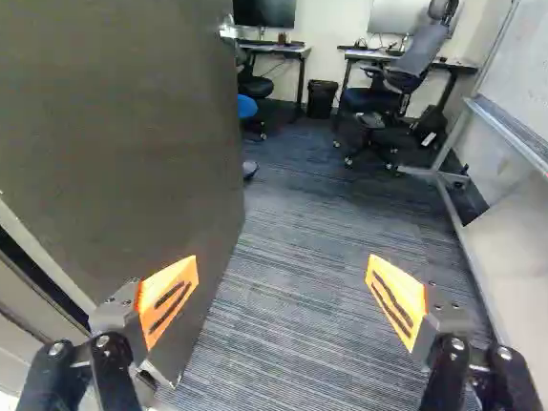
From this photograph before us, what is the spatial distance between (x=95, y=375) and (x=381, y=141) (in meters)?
2.747

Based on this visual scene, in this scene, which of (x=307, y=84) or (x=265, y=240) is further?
(x=307, y=84)

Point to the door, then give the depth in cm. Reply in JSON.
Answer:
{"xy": [107, 115], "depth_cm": 38.3}

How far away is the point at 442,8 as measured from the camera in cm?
151.0

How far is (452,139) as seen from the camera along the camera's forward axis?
167.5 centimetres

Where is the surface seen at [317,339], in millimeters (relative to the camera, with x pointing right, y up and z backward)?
(182, -565, -946)

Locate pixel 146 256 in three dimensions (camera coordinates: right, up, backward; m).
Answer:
(-0.304, -0.123, -0.543)

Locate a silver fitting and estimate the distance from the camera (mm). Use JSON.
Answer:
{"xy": [229, 30], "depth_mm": 740}

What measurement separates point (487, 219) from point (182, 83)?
1627 mm

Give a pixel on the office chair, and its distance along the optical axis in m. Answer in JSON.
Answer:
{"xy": [412, 57], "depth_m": 1.745}

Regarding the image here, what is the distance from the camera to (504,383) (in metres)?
0.084

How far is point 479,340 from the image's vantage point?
0.957 m

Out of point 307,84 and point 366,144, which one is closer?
point 366,144

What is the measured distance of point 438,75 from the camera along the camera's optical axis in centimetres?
249.4

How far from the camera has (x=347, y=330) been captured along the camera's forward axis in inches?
38.43

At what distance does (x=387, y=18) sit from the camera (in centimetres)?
229.0

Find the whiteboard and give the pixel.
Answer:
(527, 77)

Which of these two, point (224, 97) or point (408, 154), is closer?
point (224, 97)

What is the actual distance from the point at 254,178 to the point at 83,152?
150.9cm

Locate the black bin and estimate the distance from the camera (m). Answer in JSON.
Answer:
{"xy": [322, 97], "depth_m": 2.869}

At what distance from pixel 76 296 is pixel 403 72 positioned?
6.518ft

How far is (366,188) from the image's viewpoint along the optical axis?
1798 mm
